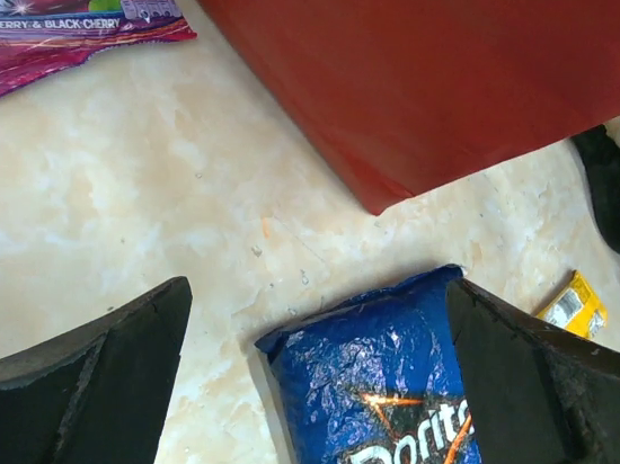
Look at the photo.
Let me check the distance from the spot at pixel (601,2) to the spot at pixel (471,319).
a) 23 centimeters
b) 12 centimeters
b) 12 centimeters
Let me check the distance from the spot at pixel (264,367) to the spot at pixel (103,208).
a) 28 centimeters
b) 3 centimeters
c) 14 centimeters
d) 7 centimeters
c) 14 centimeters
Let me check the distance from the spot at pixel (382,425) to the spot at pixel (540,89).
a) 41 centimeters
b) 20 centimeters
b) 20 centimeters
